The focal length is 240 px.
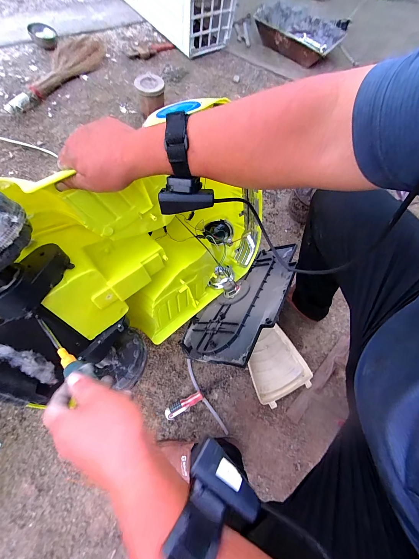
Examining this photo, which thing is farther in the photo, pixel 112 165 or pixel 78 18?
pixel 78 18

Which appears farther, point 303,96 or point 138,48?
point 138,48

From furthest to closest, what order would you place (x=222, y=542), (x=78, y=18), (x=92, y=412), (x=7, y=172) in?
(x=78, y=18) → (x=7, y=172) → (x=92, y=412) → (x=222, y=542)

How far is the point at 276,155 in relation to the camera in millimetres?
222

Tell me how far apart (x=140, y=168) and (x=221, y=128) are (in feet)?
0.359

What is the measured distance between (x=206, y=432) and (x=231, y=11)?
6.118 ft

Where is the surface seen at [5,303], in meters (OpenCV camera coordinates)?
(-0.293, 0.034, 0.338)

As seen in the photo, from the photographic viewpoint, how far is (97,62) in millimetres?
1171

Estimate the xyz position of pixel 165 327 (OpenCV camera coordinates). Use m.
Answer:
(-0.118, 0.128, 0.630)

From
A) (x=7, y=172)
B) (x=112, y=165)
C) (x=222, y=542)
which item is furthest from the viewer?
(x=7, y=172)

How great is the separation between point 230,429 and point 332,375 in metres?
0.356

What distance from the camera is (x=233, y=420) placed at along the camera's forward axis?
26.57 inches

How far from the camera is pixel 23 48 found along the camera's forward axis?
113.6 cm

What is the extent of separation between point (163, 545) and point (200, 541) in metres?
0.027

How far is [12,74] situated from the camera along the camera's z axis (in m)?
1.073

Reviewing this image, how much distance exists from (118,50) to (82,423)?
5.642 ft

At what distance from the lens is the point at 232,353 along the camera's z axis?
528 millimetres

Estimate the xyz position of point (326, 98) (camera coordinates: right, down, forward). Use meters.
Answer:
(0.095, -0.147, 0.192)

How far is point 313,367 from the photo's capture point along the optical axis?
2.497 ft

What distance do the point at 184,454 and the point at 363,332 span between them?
1.648 ft

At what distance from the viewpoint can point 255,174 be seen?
24.6cm

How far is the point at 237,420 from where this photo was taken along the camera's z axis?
67.5 cm

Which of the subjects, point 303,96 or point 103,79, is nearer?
point 303,96
